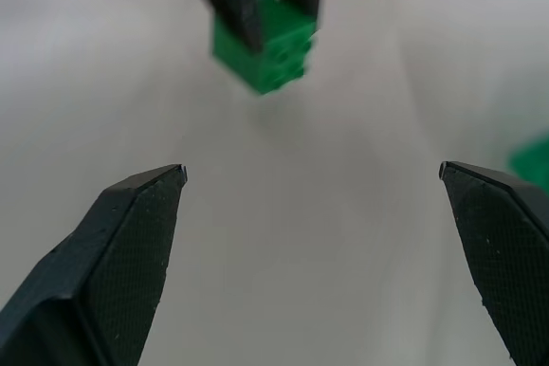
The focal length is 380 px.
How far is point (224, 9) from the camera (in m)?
0.14
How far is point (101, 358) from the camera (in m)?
0.06
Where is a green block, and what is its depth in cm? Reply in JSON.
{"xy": [266, 45], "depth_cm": 15.7}
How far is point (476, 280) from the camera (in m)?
0.08
